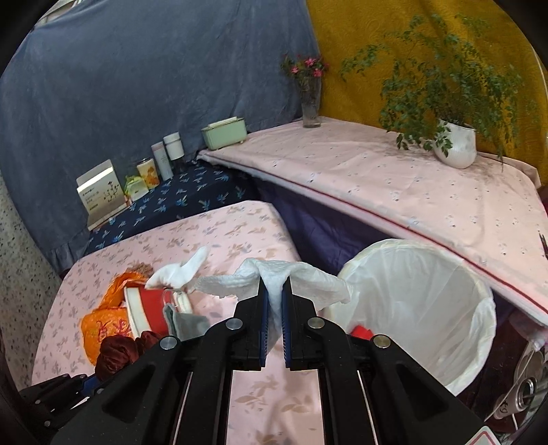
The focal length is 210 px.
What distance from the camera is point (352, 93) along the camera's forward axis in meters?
0.859

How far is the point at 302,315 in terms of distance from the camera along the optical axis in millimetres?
86

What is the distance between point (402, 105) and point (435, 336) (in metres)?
0.559

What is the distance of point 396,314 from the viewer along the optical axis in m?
0.360

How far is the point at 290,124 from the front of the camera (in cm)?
107.3

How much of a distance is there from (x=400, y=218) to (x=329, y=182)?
17.3 centimetres

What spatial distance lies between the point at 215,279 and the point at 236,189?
0.739 meters

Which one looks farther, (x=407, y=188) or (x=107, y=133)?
(x=107, y=133)

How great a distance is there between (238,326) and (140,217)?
0.734 m

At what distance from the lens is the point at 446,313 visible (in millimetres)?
260

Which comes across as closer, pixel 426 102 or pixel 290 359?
pixel 290 359

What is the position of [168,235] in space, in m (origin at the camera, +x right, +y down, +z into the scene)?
(-0.251, 0.012, 0.454)

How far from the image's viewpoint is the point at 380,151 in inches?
23.35

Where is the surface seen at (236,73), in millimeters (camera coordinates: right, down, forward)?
(-198, -795, 848)

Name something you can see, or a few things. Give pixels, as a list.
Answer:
- trash bin (445,349)

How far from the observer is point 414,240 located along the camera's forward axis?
29.8cm

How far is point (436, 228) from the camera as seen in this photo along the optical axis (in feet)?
0.902

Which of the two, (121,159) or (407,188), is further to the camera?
(121,159)
